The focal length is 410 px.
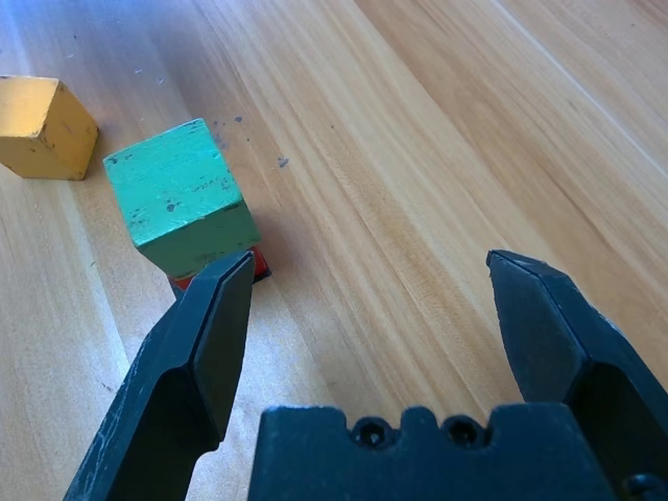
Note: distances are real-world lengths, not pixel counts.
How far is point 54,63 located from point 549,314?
1.050ft

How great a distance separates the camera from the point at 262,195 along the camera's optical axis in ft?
0.757

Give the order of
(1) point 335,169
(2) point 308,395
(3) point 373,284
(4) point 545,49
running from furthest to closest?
(4) point 545,49 → (1) point 335,169 → (3) point 373,284 → (2) point 308,395

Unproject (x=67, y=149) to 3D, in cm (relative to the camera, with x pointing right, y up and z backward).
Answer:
(-14.0, 5.3, -21.9)

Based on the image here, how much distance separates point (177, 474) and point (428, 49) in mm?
276

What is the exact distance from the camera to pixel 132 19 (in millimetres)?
283

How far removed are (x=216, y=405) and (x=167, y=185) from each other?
3.28 inches

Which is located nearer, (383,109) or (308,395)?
(308,395)

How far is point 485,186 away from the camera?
0.759 feet

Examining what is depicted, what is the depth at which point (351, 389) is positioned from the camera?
0.191 meters

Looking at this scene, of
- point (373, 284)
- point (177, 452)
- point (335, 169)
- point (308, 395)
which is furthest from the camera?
point (335, 169)

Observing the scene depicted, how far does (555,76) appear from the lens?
26.0cm

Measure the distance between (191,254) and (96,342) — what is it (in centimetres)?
8.8

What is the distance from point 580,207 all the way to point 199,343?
222mm

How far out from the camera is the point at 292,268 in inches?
8.44

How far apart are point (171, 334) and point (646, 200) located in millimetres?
256

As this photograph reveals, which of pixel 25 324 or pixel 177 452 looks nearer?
pixel 177 452

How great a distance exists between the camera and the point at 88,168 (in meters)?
0.238

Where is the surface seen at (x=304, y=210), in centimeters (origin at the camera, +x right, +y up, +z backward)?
(-1.3, 2.1, -22.7)

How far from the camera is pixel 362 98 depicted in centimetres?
25.6

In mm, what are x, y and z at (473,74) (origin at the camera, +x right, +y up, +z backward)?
(93, 111, -262)

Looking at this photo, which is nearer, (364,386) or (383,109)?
(364,386)

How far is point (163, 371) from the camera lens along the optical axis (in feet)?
0.254
